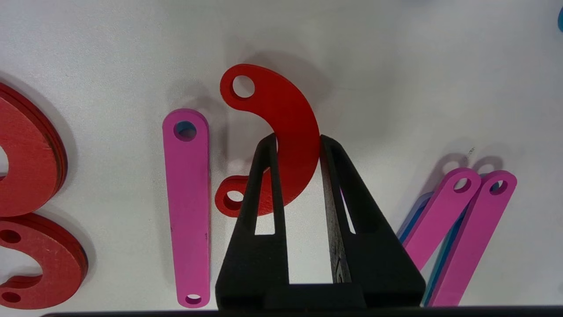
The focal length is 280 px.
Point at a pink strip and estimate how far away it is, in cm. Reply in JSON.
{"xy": [186, 148], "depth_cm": 13.0}
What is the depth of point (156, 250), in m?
0.168
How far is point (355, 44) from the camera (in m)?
0.124
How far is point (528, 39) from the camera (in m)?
0.129
